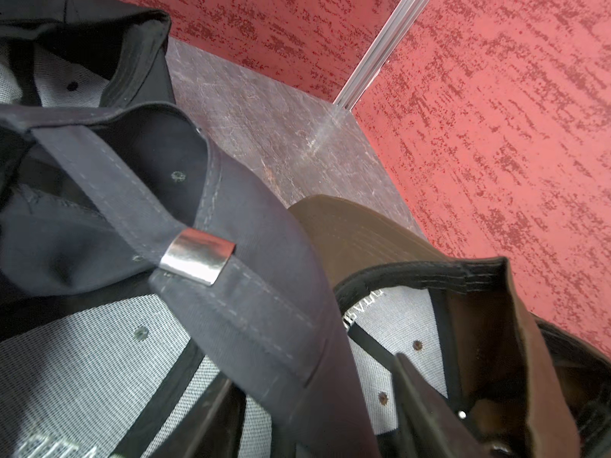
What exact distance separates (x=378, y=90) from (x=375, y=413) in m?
0.578

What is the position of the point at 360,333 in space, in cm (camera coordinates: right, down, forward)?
(5.4, 9.4, 24.8)

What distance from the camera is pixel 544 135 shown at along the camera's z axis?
0.343 m

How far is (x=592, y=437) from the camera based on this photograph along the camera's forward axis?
195 millimetres

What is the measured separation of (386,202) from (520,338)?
13.49 inches

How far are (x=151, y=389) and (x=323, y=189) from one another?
285 millimetres

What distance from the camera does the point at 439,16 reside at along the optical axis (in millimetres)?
460

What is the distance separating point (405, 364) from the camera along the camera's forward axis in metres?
0.087

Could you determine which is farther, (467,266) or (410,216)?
(410,216)

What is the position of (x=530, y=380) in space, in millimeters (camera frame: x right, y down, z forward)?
(107, 67, 118)

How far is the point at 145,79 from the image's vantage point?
184 mm

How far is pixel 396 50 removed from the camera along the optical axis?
534 millimetres

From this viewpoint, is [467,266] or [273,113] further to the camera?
[273,113]

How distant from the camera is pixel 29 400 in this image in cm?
13.5

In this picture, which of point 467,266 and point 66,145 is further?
point 467,266

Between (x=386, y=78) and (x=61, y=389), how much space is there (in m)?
0.646

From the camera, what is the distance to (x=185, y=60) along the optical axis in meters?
0.369
